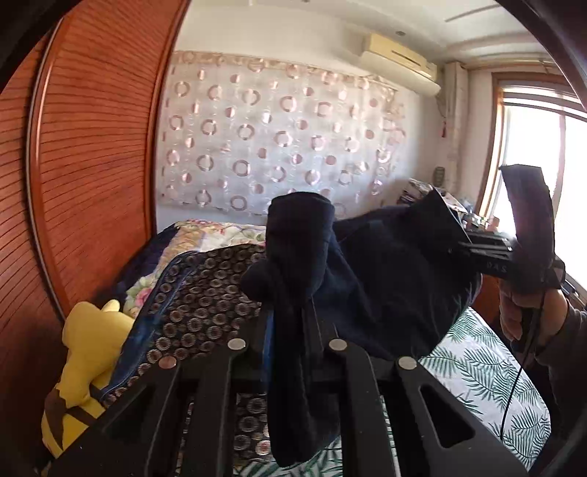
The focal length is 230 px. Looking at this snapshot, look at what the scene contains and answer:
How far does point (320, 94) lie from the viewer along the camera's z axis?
5.248ft

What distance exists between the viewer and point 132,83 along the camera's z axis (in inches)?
20.05

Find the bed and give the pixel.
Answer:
(477, 367)

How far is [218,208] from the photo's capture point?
6.229ft

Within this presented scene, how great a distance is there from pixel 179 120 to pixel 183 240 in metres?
1.291

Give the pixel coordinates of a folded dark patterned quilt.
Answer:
(191, 305)

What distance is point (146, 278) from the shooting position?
2.123ft

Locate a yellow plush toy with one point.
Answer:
[84, 352]

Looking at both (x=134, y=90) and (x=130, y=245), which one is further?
(x=130, y=245)

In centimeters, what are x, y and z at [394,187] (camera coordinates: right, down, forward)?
(102.9, -57.7, 198.8)

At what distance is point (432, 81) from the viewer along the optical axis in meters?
1.374

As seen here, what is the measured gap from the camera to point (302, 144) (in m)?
1.768

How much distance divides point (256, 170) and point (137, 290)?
1469 mm

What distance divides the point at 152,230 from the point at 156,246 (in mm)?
187

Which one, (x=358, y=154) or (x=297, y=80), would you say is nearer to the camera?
(x=297, y=80)

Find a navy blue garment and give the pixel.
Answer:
(385, 286)

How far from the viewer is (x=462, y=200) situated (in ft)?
5.167

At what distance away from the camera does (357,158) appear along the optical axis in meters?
1.853

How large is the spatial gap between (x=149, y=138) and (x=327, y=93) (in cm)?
150.0

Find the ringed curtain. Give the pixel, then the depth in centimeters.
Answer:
(275, 147), 175.5 centimeters

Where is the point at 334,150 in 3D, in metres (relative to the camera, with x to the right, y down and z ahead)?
(0.400, -0.837, 1.812)

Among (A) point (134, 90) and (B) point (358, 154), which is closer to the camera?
(A) point (134, 90)

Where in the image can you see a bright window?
(531, 137)
